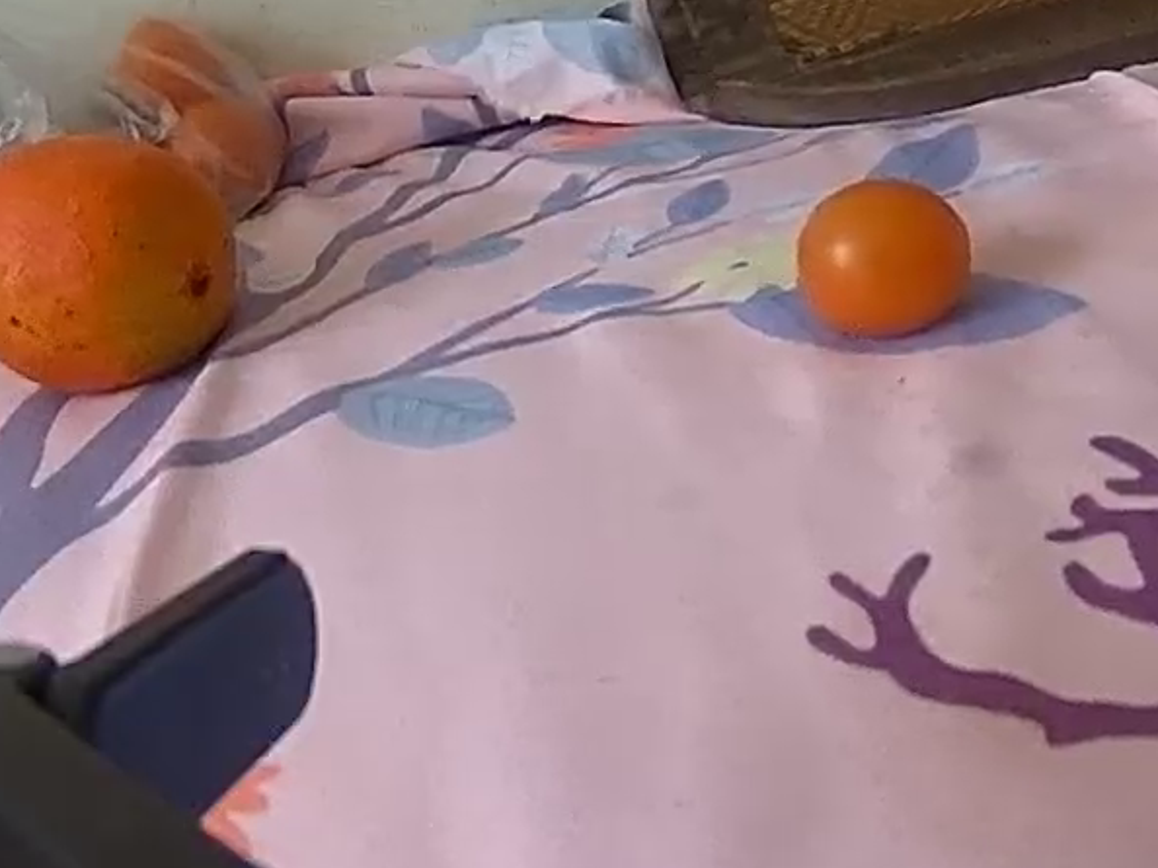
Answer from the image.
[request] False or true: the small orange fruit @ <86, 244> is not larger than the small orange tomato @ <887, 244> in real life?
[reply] False.
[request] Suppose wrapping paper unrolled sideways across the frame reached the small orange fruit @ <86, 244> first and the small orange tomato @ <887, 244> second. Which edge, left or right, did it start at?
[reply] Left.
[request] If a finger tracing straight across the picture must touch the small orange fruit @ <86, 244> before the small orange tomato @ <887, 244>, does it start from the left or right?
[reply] Left.
